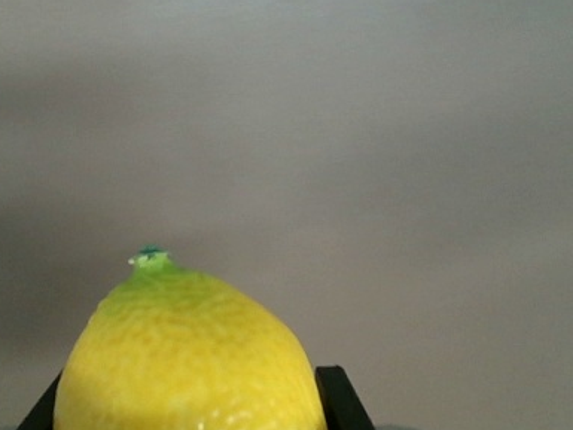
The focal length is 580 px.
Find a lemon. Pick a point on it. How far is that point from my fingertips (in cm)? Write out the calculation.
Where the fingertips would meet: at (205, 384), depth ≈ 16.4 cm
Lemon: at (191, 424), depth ≈ 9.8 cm
Ahead = object depth - fingertip depth = 9.8 - 16.4 = -6.6 cm
Right of the fingertips ≈ 0.2 cm
Down from the fingertips ≈ -1.7 cm
Total distance = sqrt(ahead^2 + right^2 + down^2) = sqrt((-6.6)^2 + 0.2^2 + (-1.7)^2) = 6.8 cm
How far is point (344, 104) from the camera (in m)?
0.30
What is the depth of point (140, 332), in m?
0.11
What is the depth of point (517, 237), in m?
0.34
